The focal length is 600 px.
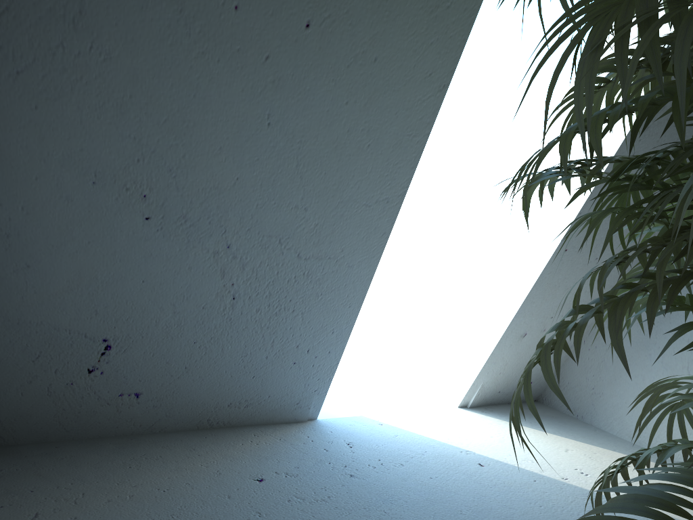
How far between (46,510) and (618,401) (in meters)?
2.05

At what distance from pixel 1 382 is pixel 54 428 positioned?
29cm

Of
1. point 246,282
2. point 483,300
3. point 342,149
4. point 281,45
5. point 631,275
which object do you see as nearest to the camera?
point 631,275

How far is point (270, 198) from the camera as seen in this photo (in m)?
1.63

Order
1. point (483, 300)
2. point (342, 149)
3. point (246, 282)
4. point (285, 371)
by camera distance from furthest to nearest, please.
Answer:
1. point (483, 300)
2. point (285, 371)
3. point (246, 282)
4. point (342, 149)

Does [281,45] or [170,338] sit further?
[170,338]

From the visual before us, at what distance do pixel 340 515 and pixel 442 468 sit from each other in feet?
1.60

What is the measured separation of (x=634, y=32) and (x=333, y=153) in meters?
1.03

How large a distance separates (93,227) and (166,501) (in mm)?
778

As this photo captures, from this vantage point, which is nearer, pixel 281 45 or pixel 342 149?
pixel 281 45

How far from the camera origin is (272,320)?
1.95 meters

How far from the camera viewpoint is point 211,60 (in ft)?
4.38

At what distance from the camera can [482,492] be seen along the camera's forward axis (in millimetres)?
1824

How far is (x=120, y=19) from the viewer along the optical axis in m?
1.23

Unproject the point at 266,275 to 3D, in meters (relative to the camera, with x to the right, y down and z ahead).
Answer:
(-0.24, 0.05, 1.81)

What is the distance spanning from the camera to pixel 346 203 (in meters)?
1.71

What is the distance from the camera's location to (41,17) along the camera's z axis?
118cm

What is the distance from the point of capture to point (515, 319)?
2339mm

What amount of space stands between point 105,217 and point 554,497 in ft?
4.98

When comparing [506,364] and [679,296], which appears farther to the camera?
[506,364]

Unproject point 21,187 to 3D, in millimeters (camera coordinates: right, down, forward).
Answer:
(-760, -170, 1406)

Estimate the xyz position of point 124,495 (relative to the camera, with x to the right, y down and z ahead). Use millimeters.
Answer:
(-625, 663, 1692)

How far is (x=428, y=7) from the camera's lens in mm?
1391
